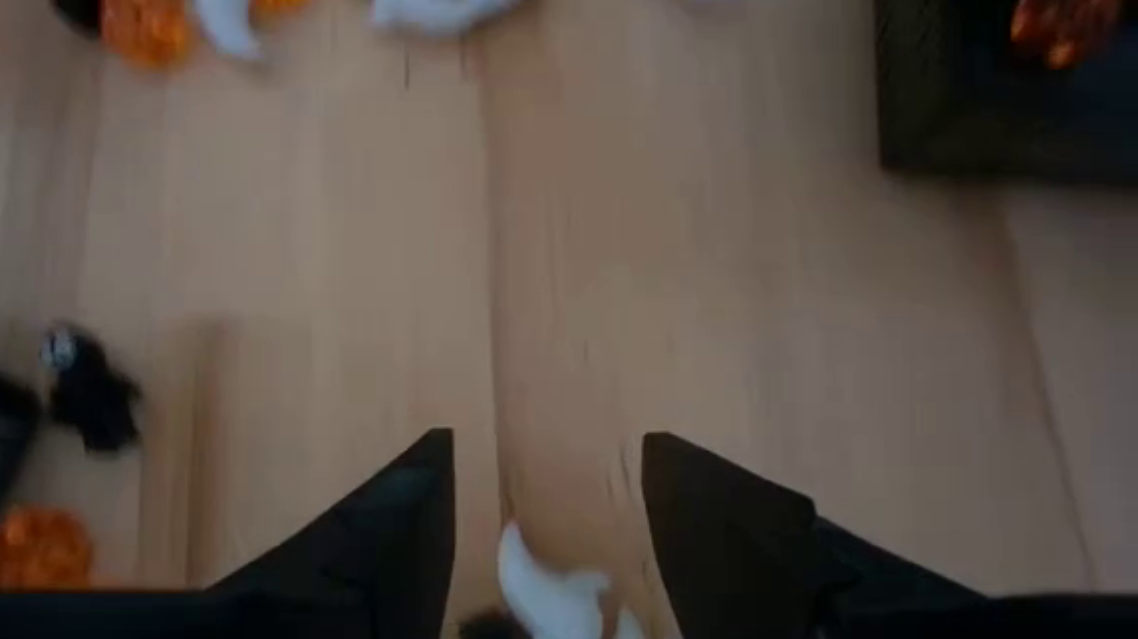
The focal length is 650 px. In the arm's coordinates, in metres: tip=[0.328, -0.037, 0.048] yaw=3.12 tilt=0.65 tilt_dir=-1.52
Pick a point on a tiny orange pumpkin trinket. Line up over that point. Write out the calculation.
Tiny orange pumpkin trinket: pixel (36, 546)
Going straight down, the gripper lands at: (561, 492)
Error right in the picture ~ -0.128 m
Error up in the picture ~ -0.013 m
Picture right, in the arm's axes = (cos(yaw), sin(yaw)) = (cos(3.12), sin(3.12)) = (-1.000, 0.022)
Picture up, in the arm's axes = (-sin(yaw), cos(yaw)) = (-0.022, -1.000)
Move = error right * picture right + error up * picture up = -0.128 * (-1.000, 0.022) + (-0.013) * (-0.022, -1.000) = (0.128, 0.010) m
New position = tip + move = (0.328, -0.037) + (0.128, 0.010) = (0.456, -0.027) m
Length of the move = sqrt(0.128**2 + 0.010**2) = 0.128 m
Lined up before moving (within 0.02 m)? 0.128 >= 0.02, so no
